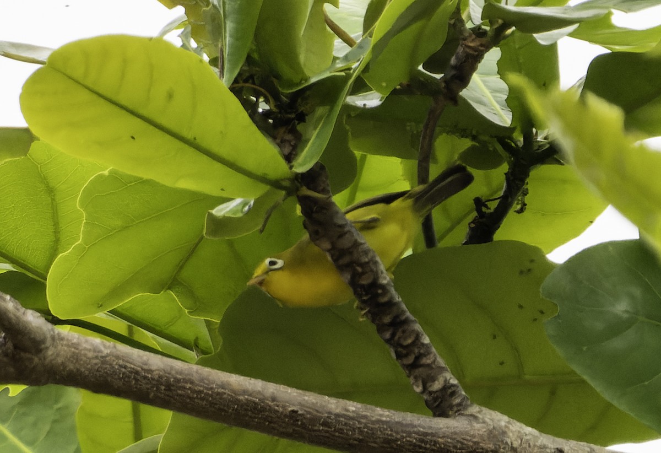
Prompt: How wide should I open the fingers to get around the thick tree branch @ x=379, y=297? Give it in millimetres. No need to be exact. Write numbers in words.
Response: Seventeen millimetres.

